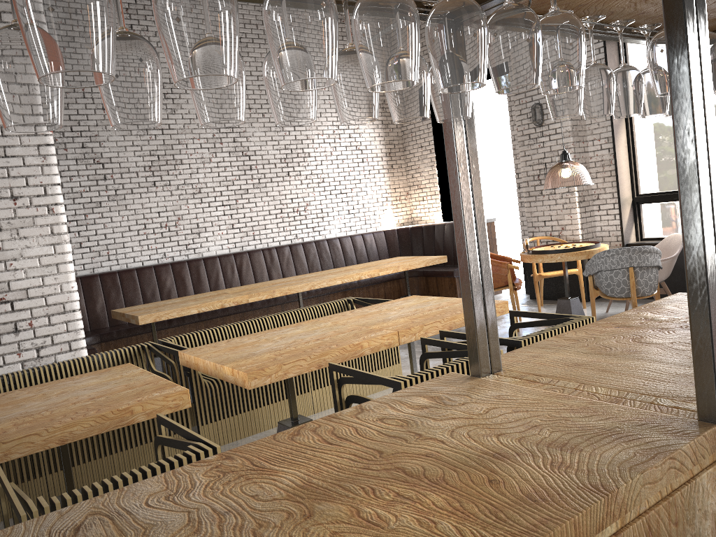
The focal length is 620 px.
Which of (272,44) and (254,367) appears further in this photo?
(254,367)

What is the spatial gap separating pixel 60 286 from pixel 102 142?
4114mm

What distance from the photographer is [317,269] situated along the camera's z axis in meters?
9.13

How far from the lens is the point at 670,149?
292 inches

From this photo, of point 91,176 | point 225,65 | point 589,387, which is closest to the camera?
point 225,65

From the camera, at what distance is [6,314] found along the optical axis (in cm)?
414

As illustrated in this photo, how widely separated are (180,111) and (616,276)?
6.01 m

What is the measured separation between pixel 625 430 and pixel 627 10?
4.01 ft

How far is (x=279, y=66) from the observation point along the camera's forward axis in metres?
0.81

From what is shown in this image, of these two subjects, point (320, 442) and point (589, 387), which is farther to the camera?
point (589, 387)

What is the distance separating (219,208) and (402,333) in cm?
567

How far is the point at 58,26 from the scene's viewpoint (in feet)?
2.03

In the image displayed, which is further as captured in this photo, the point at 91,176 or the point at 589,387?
the point at 91,176

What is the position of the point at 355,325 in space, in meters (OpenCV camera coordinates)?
(-0.02, 0.46, 4.08)

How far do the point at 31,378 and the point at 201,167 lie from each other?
501cm

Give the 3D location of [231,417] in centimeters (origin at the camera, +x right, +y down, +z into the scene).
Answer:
(-89, 113, 436)

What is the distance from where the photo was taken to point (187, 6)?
698 mm

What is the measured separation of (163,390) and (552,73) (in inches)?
97.7

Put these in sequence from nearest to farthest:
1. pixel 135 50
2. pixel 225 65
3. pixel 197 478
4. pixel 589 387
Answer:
1. pixel 225 65
2. pixel 135 50
3. pixel 197 478
4. pixel 589 387

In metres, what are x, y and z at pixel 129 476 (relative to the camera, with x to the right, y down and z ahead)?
(-0.76, 0.73, 2.06)

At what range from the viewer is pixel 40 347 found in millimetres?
4258

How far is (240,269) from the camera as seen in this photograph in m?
8.44

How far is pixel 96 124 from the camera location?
25.8 ft
